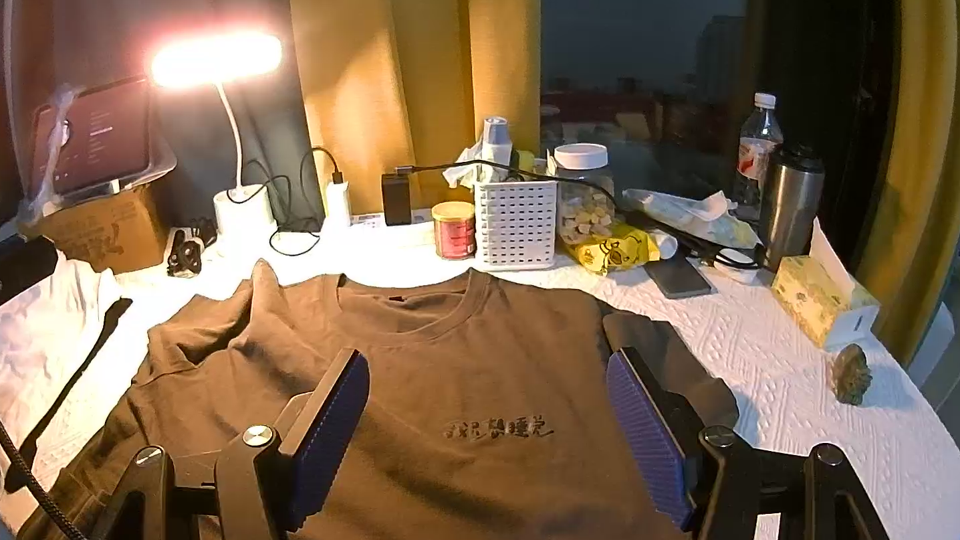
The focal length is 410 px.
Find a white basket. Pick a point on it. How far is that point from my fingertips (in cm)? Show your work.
Where the fingertips would meet: pixel (490, 355), depth ≈ 12.9 cm
White basket: pixel (513, 212), depth ≈ 47.5 cm
Forward = object depth - fingertip depth = 47.5 - 12.9 = 34.6 cm
Right of the fingertips ≈ 2.9 cm
Down from the fingertips ≈ -7.1 cm
Straight-line distance = √(forward² + right² + down²) = √(34.6² + 2.9² + (-7.1)²) = 35.4 cm
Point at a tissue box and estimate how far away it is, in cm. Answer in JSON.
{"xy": [832, 320], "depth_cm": 30.8}
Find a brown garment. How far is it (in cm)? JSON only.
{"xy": [491, 529], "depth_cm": 21.7}
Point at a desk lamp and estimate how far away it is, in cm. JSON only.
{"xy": [219, 57], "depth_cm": 36.1}
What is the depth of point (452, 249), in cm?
52.9
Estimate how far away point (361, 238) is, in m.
0.548
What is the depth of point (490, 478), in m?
0.254
